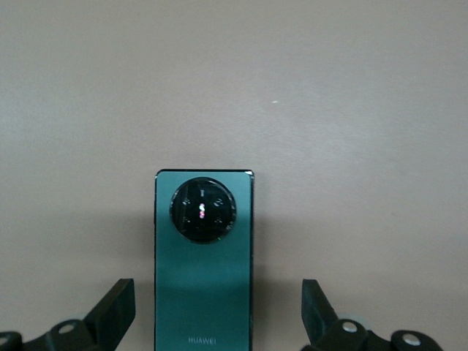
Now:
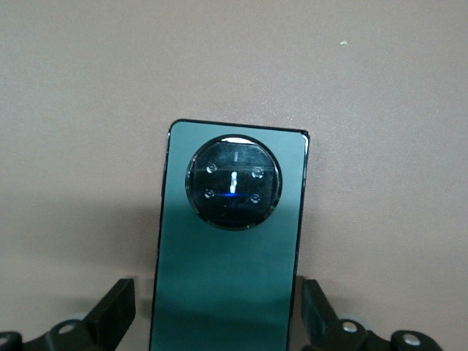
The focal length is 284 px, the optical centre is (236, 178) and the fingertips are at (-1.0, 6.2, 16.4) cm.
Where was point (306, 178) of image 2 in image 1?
[254, 201]
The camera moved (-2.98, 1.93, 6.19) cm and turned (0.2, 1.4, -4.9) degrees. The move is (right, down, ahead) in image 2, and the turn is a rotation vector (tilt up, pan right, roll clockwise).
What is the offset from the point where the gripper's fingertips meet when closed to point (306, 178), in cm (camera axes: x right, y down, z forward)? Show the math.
Match in image 1: (254, 201)
Lens distortion: small
Without the rotation = (254, 201) rotated by (-0.2, -1.4, 4.9) degrees = (245, 203)
Disparity in x = 245 - 306 = -61 px
Pixels from centre = 245 - 236 = 9 px
Depth = (focal length * move right - pixels from centre * move ahead) / disparity = (284 * (-2.98) - 9 * 6.19) / (-61) = (-846.32 - 55.71) / (-61) = -902.03 / (-61) = 14.8 cm
Right of the camera = (x - centre x) * depth / focal length = (306 - 236) * 14.8 / 284 = 3.6 cm
Down from the camera = (y - centre y) * depth / focal length = (178 - 178) * 14.8 / 284 = 0.0 cm
From the fingertips = (right, down, depth) - fingertips = (3.6, 0.0, 14.8) - (-1.0, 6.2, 16.4) = (4.6, -6.2, -1.6) cm
Between the fingers? no
